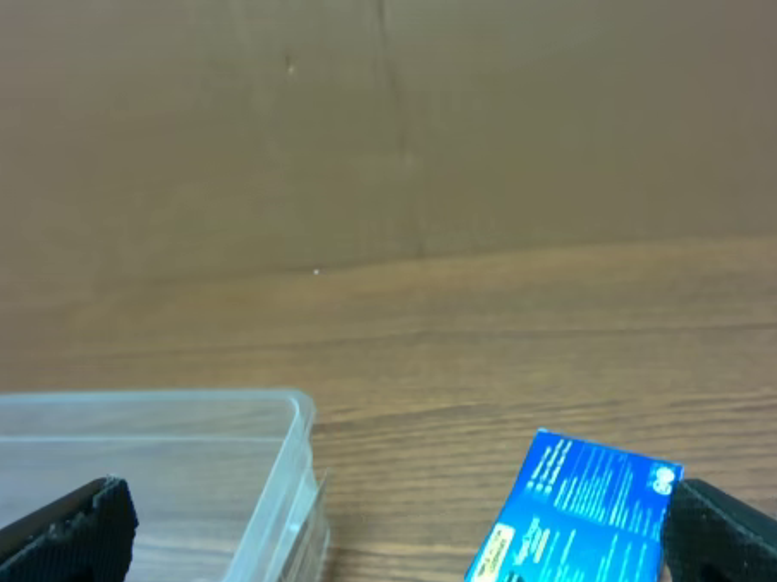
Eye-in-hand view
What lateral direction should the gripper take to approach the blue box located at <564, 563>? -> right
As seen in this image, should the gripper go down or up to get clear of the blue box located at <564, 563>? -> up
